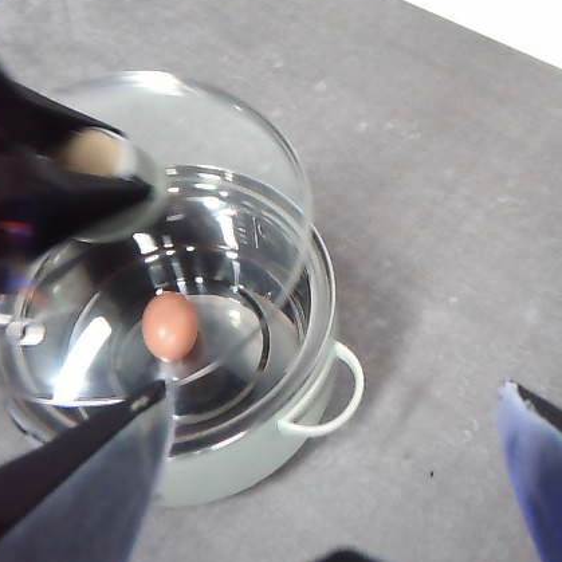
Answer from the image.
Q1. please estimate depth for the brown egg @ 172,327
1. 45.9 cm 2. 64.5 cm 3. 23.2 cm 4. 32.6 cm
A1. 1. 45.9 cm

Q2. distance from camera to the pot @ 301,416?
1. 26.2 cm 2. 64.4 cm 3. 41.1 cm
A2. 3. 41.1 cm

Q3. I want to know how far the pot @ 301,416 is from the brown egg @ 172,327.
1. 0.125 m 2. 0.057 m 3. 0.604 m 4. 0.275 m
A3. 1. 0.125 m

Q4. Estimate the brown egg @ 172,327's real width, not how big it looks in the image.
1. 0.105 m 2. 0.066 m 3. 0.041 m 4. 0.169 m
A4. 3. 0.041 m

